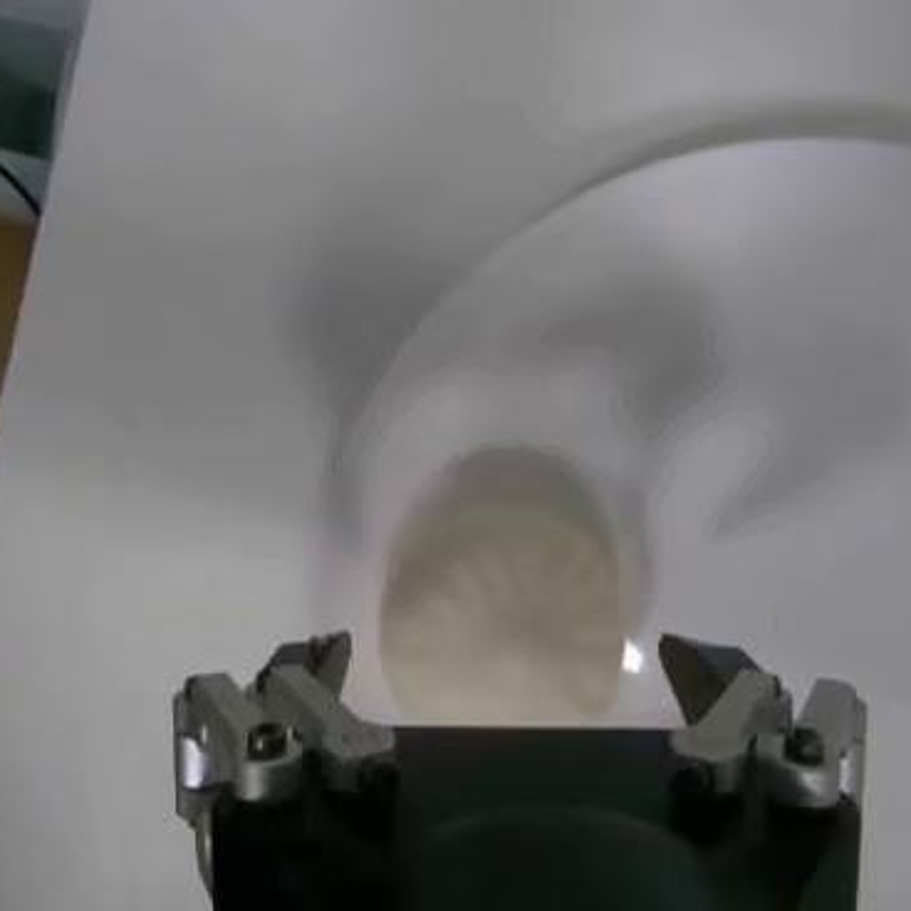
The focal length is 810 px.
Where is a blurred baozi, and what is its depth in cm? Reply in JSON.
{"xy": [503, 570], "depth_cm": 27.0}
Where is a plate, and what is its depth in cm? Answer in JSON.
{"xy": [909, 444], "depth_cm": 27.2}
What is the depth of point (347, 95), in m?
0.280
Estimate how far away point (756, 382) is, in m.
0.272
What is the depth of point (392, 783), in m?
0.150
